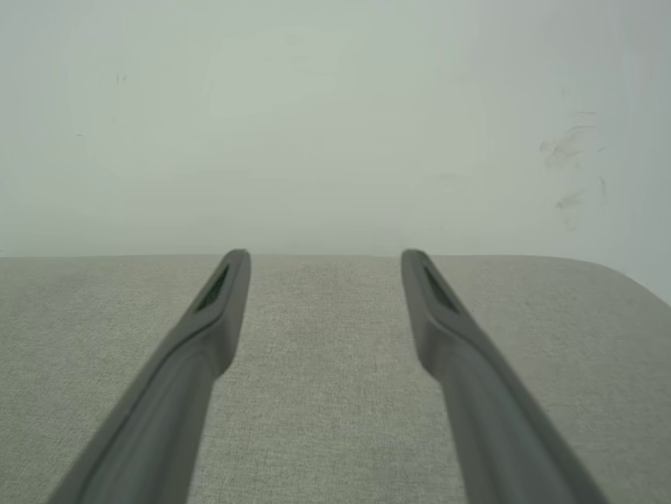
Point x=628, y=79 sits 57.3 cm from the camera.
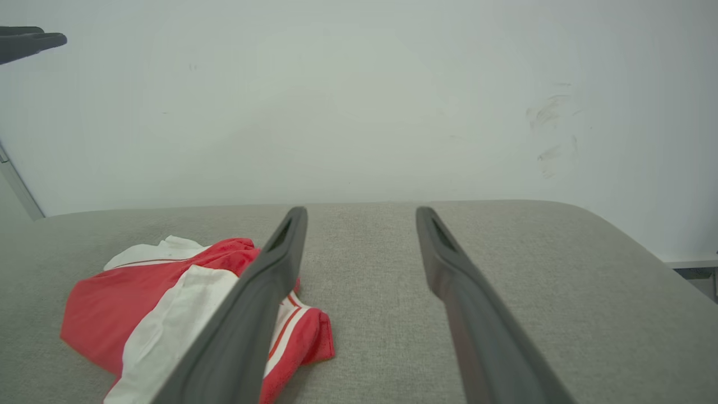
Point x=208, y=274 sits 21.8 cm from the camera.
